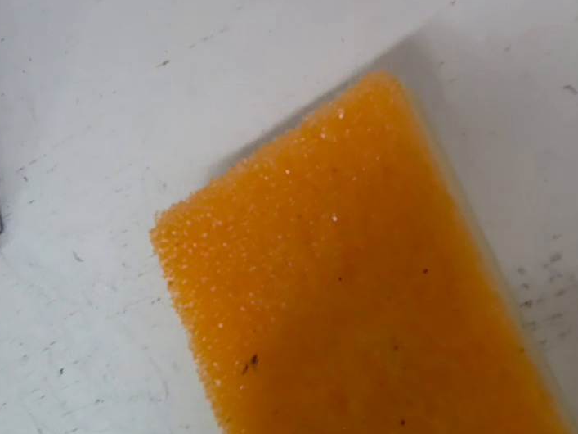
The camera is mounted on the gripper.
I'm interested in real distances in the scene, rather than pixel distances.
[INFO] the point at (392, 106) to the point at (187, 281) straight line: 5.9cm
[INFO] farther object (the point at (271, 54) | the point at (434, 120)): the point at (271, 54)
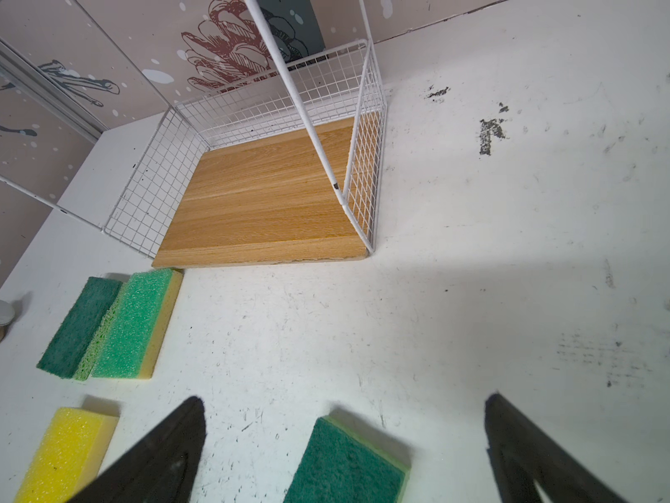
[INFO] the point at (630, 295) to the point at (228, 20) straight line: 63.2cm
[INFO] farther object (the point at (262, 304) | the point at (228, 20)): the point at (228, 20)
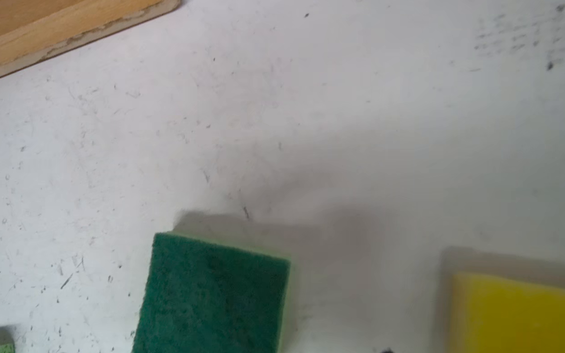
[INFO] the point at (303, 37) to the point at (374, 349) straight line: 15.2cm
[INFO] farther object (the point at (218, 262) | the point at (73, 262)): the point at (73, 262)
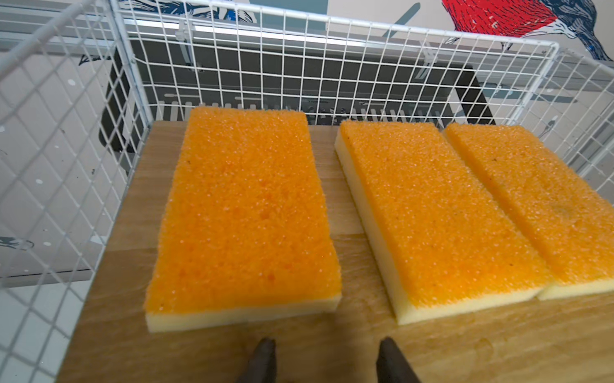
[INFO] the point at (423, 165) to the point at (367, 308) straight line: 8.3cm
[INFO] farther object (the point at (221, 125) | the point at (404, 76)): the point at (404, 76)
